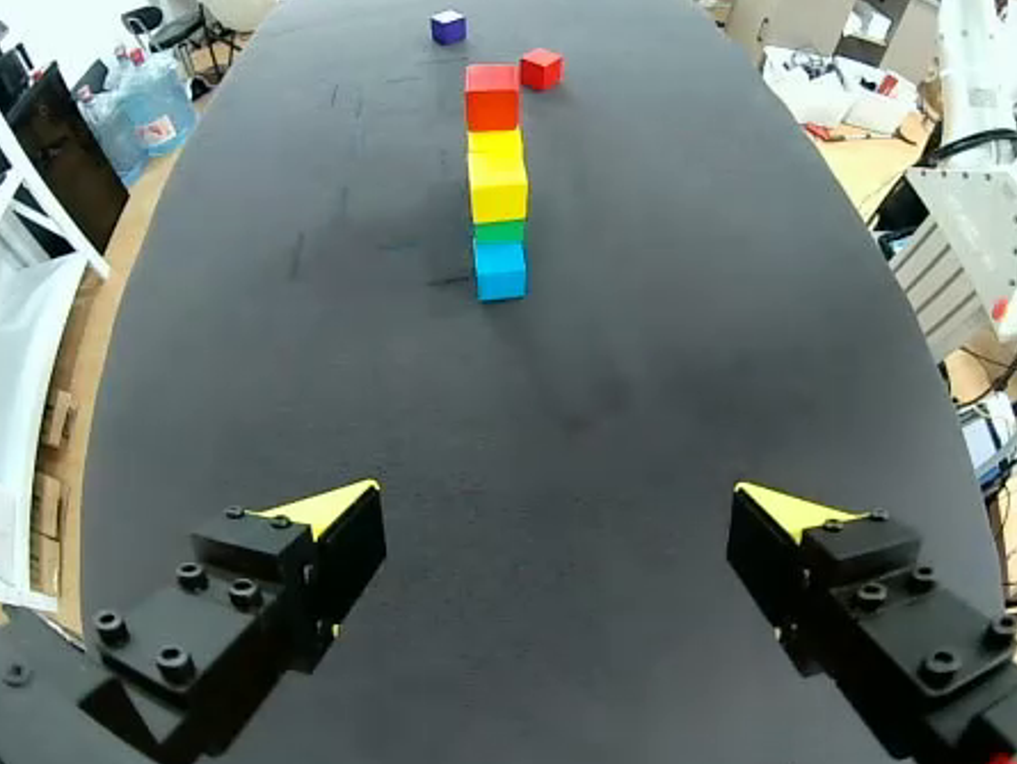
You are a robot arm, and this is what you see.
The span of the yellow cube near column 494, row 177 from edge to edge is 3.1 cm.
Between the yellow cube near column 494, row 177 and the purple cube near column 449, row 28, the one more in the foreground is the yellow cube.
